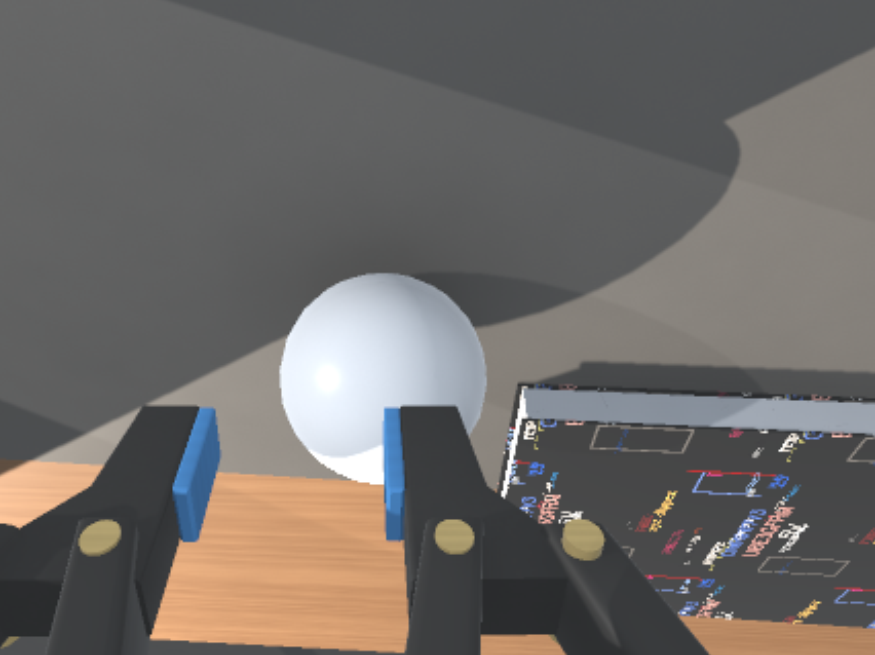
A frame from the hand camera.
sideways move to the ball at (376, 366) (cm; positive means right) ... 1.3
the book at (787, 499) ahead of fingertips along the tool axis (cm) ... 8.7
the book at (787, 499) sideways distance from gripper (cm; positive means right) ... 16.0
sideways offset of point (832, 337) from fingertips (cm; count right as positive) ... 15.3
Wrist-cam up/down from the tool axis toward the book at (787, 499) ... down
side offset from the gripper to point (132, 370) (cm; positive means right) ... -7.4
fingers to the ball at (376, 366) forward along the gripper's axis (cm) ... 4.6
